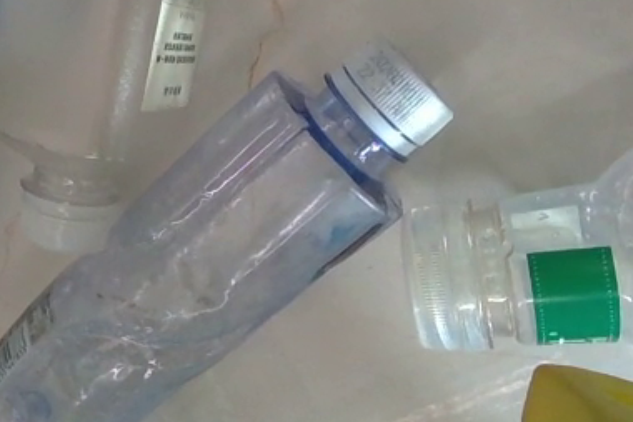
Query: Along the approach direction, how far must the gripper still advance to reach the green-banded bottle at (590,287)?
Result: Approx. 0.056 meters.
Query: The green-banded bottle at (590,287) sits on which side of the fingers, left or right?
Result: Right.
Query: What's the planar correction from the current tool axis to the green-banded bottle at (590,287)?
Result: 0.082 meters right and 0.024 meters down.
